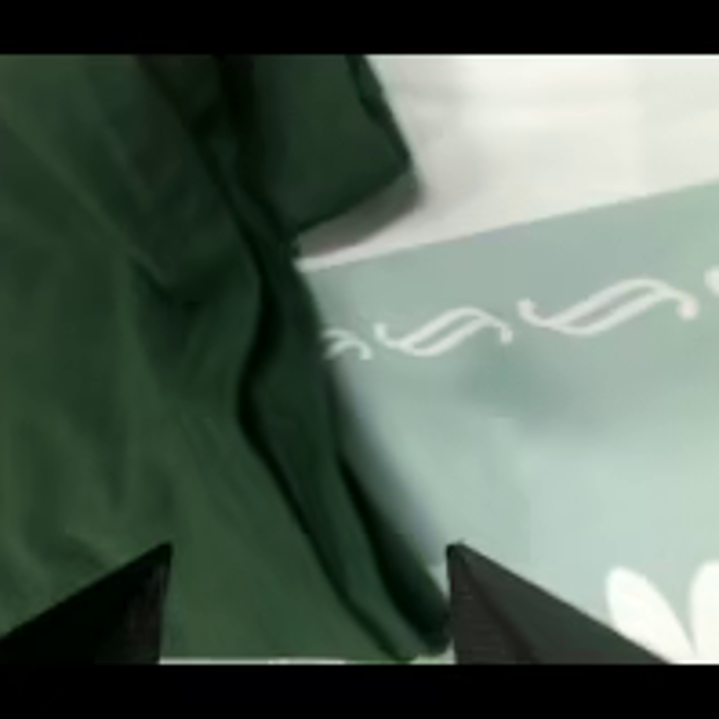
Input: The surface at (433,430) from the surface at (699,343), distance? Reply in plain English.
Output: Between the surface at (433,430) and the surface at (699,343), the distance is 0.066m.
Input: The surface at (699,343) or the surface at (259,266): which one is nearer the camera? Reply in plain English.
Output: Weighing the surface at (699,343) against the surface at (259,266) for camera distance, the nearer is the surface at (699,343).
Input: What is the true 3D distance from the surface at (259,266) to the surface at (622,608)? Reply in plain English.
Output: distance from the surface at (259,266) to the surface at (622,608) is roughly 0.124m
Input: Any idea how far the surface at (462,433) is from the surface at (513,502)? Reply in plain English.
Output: In the real scene, the surface at (462,433) and the surface at (513,502) are separated by 0.021m, point to point.
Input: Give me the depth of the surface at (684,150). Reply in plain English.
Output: From where the picture was taken, the surface at (684,150) is about 0.162m away.
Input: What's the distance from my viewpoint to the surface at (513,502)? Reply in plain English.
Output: The estimated depth of the surface at (513,502) from the camera is 0.206m.
